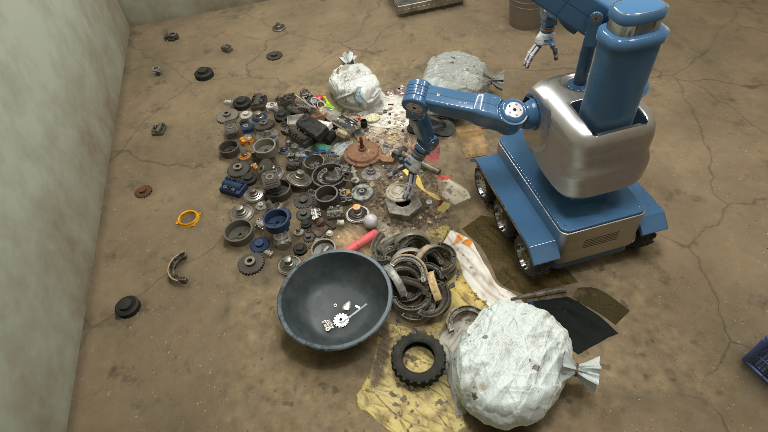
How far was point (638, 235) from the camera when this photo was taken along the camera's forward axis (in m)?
1.79

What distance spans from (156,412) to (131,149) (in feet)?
4.80

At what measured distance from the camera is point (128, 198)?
2298mm

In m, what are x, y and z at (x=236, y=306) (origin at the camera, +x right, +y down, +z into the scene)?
(-0.562, 0.345, 1.866)

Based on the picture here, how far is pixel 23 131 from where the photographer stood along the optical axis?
1793mm

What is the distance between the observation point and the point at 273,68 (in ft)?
9.65

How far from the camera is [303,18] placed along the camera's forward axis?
10.908 feet

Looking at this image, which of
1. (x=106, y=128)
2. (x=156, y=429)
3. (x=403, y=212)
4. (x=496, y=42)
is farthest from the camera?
(x=496, y=42)

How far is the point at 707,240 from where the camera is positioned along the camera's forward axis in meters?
1.90

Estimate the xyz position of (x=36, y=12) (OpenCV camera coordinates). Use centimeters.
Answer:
(-150.6, -88.2, 212.1)

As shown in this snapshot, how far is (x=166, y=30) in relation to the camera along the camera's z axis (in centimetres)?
335.7

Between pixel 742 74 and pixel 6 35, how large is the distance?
338.1 centimetres

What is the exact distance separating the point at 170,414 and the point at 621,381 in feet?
4.83

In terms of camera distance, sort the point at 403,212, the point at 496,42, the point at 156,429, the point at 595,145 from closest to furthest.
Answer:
the point at 595,145 < the point at 156,429 < the point at 403,212 < the point at 496,42

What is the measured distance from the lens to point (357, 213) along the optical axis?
208.7 centimetres

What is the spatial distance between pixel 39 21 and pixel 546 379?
97.66 inches

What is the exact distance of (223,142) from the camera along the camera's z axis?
2.45 metres

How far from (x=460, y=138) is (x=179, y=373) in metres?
1.58

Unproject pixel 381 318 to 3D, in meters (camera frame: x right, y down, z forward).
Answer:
(-0.008, 0.347, 1.657)

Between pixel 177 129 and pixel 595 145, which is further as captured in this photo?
pixel 177 129

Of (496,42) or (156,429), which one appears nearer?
(156,429)

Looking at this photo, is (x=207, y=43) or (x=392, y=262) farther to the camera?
(x=207, y=43)

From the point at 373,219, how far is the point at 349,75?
95.6cm
